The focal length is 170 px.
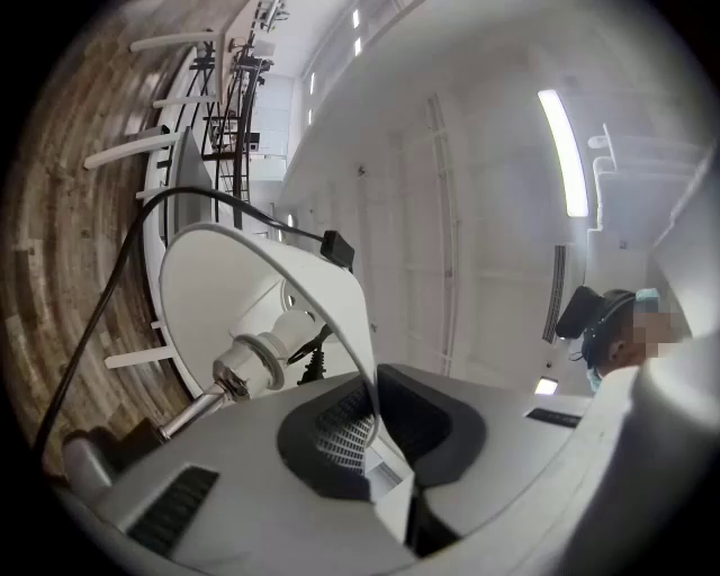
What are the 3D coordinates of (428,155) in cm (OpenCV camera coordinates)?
(105.6, -213.4, 226.3)

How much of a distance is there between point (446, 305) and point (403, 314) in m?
1.300

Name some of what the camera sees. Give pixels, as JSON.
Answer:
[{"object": "shade", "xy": [224, 281]}]

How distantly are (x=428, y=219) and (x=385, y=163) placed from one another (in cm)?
155.1

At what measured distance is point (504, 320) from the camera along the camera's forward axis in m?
1.929

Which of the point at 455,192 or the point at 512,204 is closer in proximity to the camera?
the point at 512,204

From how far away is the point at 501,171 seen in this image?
1.486 meters

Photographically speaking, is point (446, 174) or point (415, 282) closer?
point (446, 174)

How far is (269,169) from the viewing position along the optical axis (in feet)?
19.273

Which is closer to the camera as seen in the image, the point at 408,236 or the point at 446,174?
the point at 446,174

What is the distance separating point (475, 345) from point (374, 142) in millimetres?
4332

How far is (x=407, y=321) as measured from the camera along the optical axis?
12.138 feet

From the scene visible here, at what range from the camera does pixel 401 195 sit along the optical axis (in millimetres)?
3003

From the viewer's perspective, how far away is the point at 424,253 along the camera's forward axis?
292.7 cm

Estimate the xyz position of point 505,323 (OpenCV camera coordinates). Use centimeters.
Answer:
(198.0, 52.2, 191.9)

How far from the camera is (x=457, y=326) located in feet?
8.507

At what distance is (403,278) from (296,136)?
24.121 ft

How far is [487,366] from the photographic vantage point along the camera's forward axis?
2242mm
